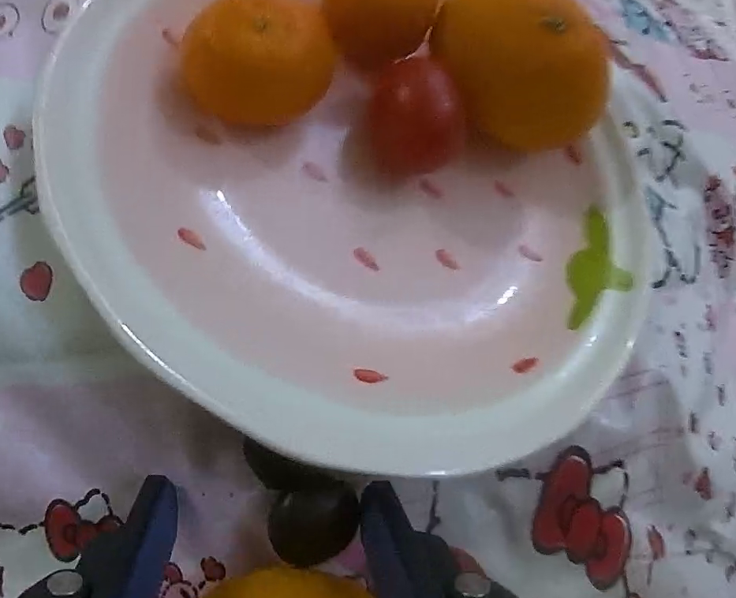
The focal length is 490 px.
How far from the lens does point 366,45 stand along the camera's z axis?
0.147m

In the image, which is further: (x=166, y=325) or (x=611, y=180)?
(x=611, y=180)

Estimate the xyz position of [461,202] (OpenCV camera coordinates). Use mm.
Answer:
(32, -33, 162)

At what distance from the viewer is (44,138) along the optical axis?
0.308 feet

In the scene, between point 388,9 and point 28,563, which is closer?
point 28,563

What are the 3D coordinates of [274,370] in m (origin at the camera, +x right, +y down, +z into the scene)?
(-0.022, 0.017, 0.111)

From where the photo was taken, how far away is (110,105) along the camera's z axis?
0.373 ft

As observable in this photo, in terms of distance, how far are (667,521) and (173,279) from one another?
7.81 inches

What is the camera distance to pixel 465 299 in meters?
0.151

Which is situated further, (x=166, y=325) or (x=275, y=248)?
(x=275, y=248)

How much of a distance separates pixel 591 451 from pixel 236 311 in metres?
0.125

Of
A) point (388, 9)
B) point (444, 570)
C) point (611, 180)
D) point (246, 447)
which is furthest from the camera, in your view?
point (611, 180)

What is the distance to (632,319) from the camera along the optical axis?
0.473 ft

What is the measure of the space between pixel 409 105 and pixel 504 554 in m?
0.142

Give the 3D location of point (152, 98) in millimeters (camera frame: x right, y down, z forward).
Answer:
(-60, -62, 126)

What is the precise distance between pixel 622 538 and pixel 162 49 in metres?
0.230

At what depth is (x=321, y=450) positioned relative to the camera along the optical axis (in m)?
0.099

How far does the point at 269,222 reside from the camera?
5.33 inches

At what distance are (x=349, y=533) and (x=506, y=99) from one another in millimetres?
135

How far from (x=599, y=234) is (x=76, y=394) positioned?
0.175 meters

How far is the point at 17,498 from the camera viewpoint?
0.092 m

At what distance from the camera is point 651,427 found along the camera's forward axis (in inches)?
6.14

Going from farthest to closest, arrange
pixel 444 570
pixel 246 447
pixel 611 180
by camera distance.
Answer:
pixel 611 180
pixel 246 447
pixel 444 570
